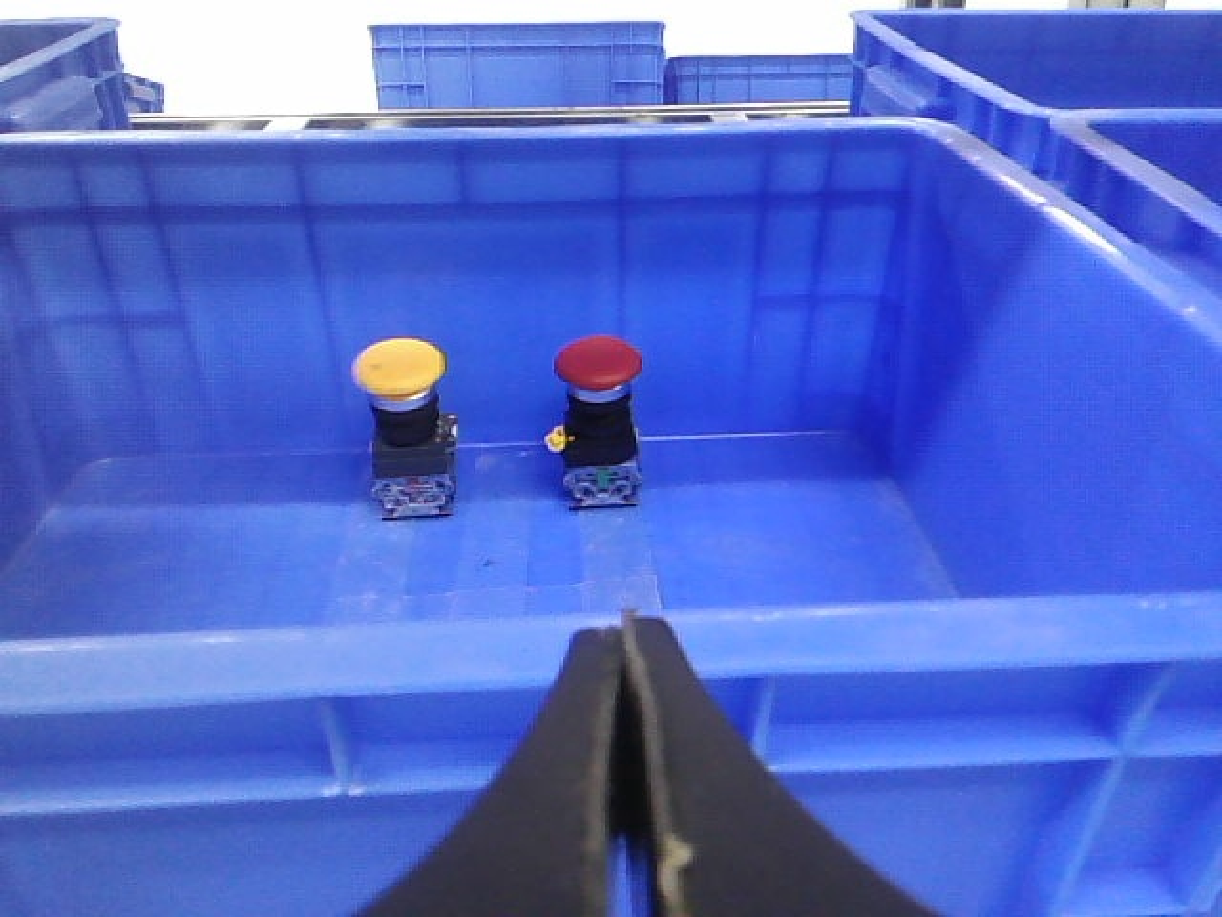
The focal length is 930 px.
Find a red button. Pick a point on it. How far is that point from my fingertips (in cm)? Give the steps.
Where the fingertips would meet: at (623, 692), depth ≈ 11.7 cm
Red button: at (600, 362), depth ≈ 39.6 cm
Ahead = object depth - fingertip depth = 39.6 - 11.7 = 27.9 cm
Right of the fingertips ≈ -0.8 cm
Down from the fingertips ≈ -6.4 cm
Total distance = √(ahead² + right² + down²) = √(27.9² + (-0.8)² + (-6.4)²) = 28.6 cm
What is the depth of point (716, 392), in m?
0.456
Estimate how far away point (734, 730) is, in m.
0.087
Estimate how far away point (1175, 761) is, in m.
0.171
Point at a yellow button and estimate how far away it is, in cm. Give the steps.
Position in the image: (396, 367)
Opposite edges: (354, 368), (445, 368)
Apparent span = 445 - 354 = 91 px
True span ≈ 3.7 cm
Distance = focal length · true span / apparent span = 930 · 3.7 / 91 = 37.8 cm
